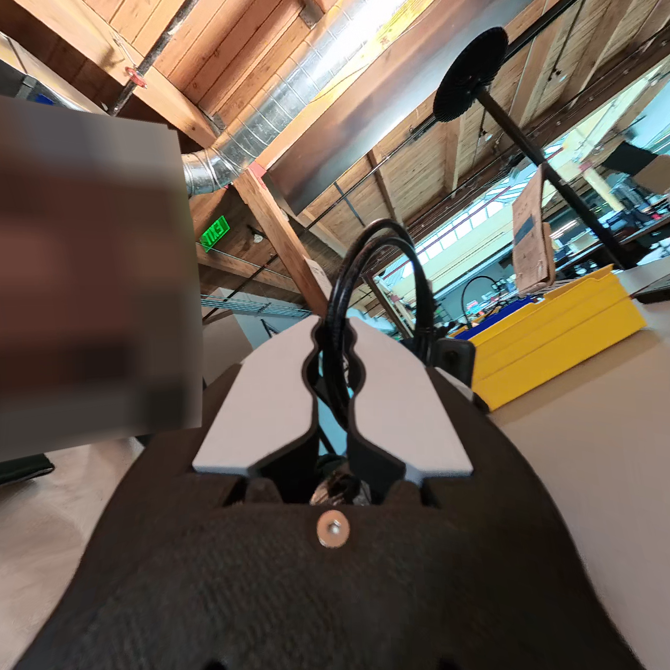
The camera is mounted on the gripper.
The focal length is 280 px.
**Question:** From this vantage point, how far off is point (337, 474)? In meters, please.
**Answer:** Approximately 0.357 meters.

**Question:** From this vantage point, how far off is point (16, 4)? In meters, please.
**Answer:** Approximately 1.464 meters.

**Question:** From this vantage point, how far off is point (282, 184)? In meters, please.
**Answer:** Approximately 2.474 meters.

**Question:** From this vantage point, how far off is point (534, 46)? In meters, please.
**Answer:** Approximately 3.635 meters.

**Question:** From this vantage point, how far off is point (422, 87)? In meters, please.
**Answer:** Approximately 2.091 meters.

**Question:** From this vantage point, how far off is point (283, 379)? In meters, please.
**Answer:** Approximately 0.090 meters.

